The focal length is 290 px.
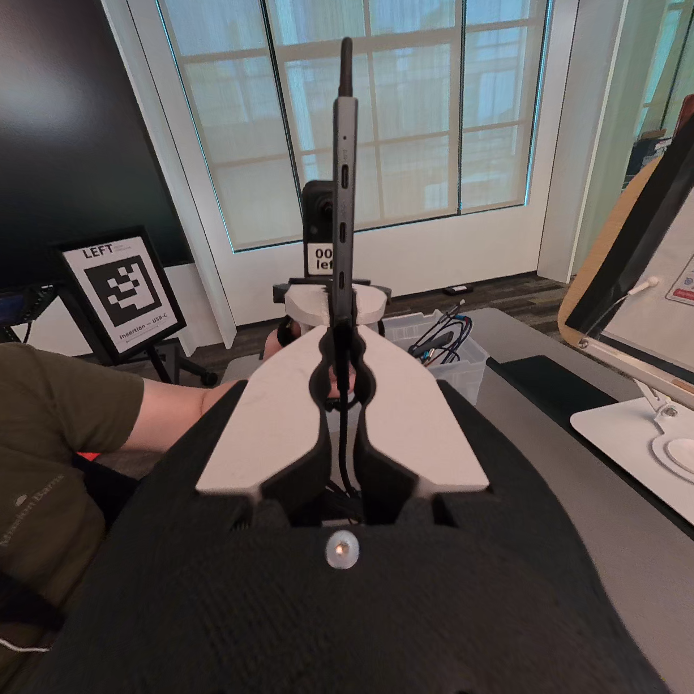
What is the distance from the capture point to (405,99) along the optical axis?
250.7cm

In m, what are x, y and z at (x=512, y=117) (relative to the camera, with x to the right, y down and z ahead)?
(1.529, -2.116, 2.687)

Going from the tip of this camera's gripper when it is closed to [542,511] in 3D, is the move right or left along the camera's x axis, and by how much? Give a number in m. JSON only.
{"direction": "right", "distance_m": 0.041}

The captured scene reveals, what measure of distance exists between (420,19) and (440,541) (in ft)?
11.505

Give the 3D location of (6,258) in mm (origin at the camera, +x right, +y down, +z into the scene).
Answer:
(-1413, -367, 1209)

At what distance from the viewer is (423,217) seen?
2933 mm

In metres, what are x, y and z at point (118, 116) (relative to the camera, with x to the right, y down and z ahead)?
(-0.848, -0.858, 1.082)

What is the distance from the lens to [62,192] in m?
1.146

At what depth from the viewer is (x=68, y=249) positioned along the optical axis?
65.3 cm

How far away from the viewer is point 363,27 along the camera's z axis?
2267 millimetres

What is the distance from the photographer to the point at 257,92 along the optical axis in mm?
2319

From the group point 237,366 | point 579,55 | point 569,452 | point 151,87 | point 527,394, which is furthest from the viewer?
point 579,55

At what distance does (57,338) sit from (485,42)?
4480mm

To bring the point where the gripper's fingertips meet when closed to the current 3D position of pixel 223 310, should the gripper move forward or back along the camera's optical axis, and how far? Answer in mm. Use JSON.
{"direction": "forward", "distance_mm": 2563}

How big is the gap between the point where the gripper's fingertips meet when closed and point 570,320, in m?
0.401

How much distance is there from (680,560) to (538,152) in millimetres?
3575

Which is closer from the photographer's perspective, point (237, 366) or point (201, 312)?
point (237, 366)

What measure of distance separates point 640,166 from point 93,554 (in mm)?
4117

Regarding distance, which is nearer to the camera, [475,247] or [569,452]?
[569,452]

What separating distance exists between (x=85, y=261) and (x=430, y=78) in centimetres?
305.0

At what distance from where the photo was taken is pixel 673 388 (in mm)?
276

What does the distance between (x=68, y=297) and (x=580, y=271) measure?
6.233 ft

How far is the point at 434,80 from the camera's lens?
248.3 centimetres

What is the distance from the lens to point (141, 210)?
121.3cm

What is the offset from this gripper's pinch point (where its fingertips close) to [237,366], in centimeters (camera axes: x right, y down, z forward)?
(-28.1, 5.7, 60.5)

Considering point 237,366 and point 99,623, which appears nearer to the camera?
point 99,623

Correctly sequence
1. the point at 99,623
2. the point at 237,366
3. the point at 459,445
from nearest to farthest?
1. the point at 99,623
2. the point at 459,445
3. the point at 237,366
